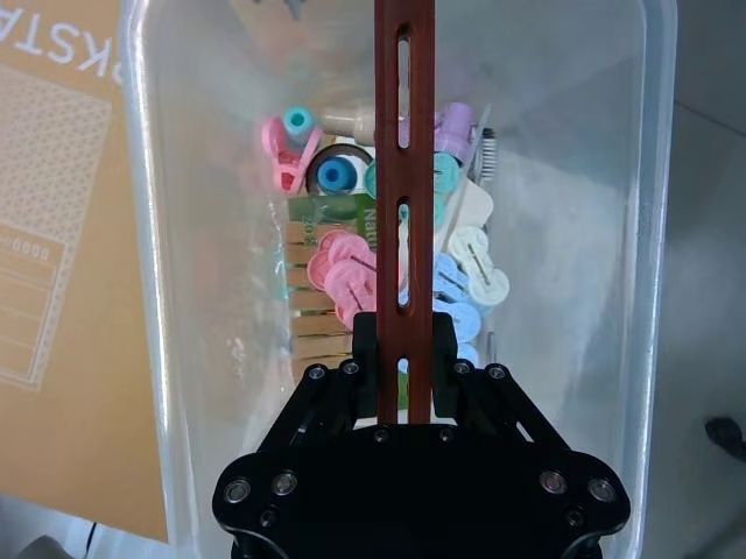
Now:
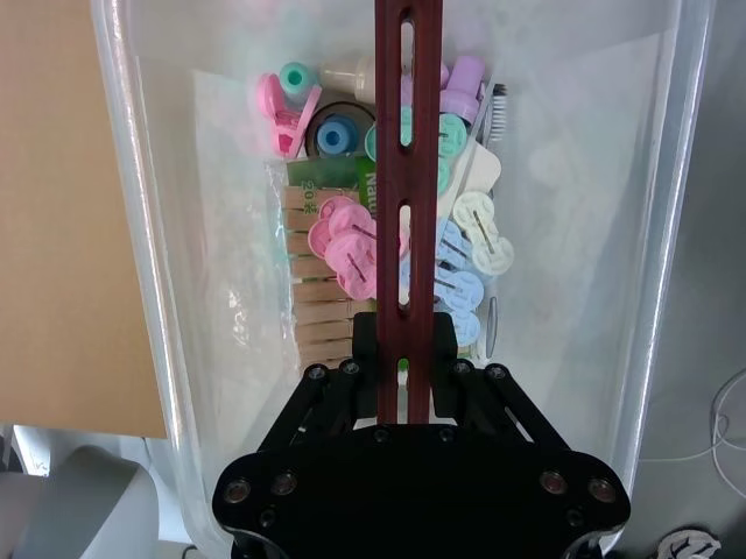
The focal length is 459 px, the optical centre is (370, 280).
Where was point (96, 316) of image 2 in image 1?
[140, 400]
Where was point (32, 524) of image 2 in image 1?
out of view
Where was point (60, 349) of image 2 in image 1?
[91, 425]
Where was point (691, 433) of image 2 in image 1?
out of view
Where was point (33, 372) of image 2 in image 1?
[54, 442]
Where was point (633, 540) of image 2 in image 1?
out of view
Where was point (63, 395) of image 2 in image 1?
[69, 471]
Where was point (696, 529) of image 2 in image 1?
out of view
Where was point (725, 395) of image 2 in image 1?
out of view
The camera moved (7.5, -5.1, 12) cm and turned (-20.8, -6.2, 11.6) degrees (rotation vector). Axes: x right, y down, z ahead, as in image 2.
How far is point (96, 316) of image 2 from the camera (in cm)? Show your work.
Same point in image 1: (140, 400)
Lens distortion: small
With the camera's turn undone = (140, 400) rotated by (20.8, 6.2, -11.6) degrees = (217, 265)
Disparity in x = 217 - 96 = 121 px
Pixels from centre = 217 - 370 = -153 px
Depth = (focal length * move right - pixels from centre * move ahead) / disparity = (459 * 7.5 - (-153) * 12) / 121 = (3442.5 - (-1836)) / 121 = 5278.5 / 121 = 43.6 cm
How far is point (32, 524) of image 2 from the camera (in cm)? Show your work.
Same point in image 1: out of view, so can't triangulate
Estimated depth ~ 48.7 cm
